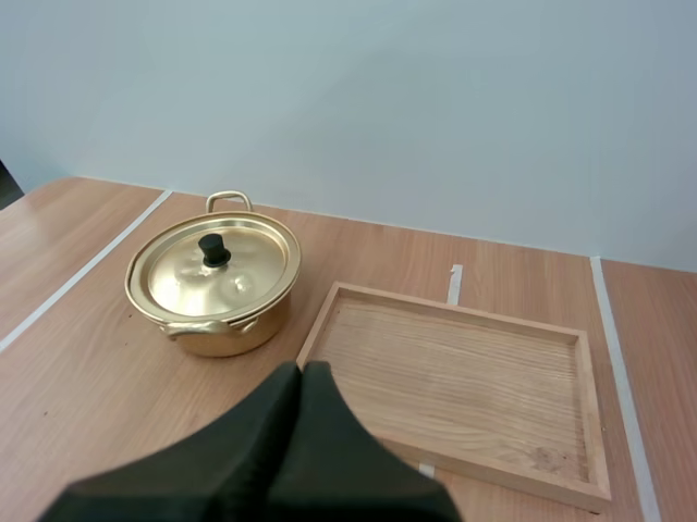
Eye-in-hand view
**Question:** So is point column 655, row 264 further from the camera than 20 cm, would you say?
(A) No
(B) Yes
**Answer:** B

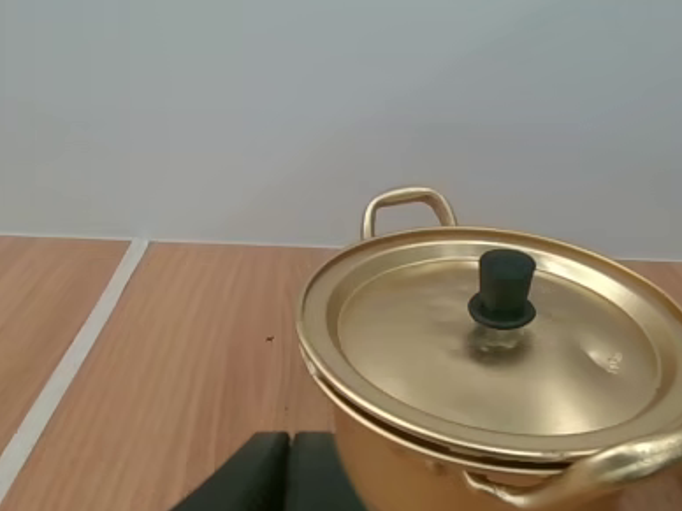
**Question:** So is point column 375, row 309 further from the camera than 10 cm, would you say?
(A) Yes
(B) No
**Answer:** A

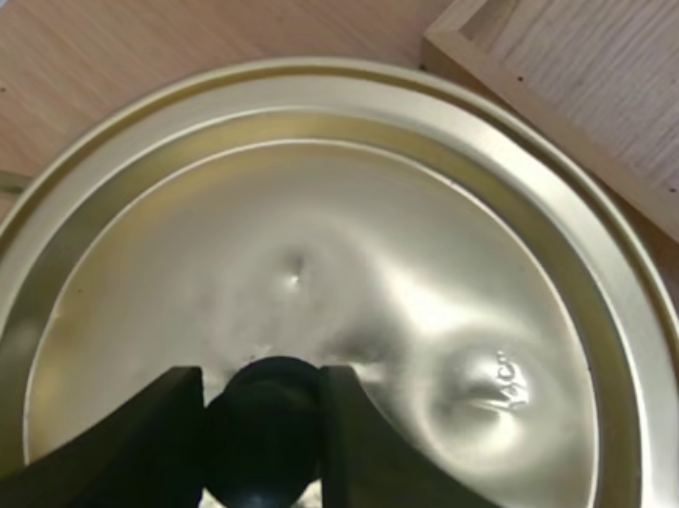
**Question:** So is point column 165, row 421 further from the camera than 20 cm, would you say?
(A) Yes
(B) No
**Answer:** B

